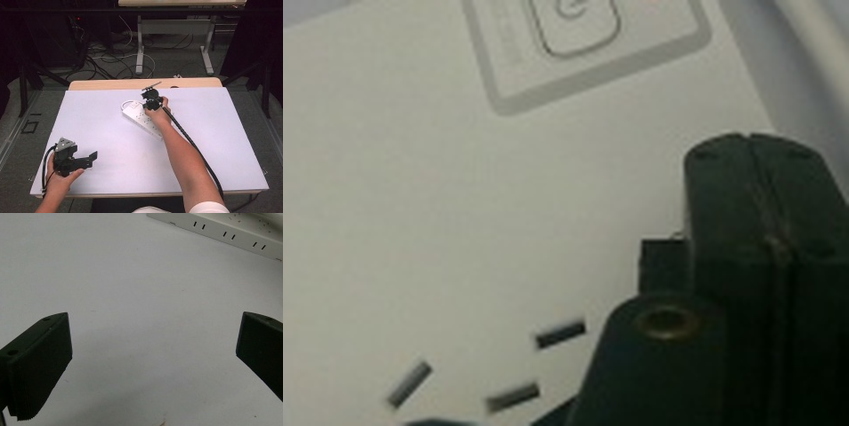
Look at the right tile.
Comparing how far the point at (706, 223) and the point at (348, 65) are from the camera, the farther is the point at (348, 65).
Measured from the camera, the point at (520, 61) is 12.8 centimetres away.
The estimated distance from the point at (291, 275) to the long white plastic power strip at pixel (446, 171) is 2.9 centimetres.
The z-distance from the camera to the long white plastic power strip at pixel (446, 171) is 12.7 centimetres.
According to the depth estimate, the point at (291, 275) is 12.8 centimetres from the camera.
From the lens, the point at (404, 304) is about 12.2 centimetres away.
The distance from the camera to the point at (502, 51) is 12.9 centimetres.
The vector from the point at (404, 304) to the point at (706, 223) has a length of 5.8 centimetres.
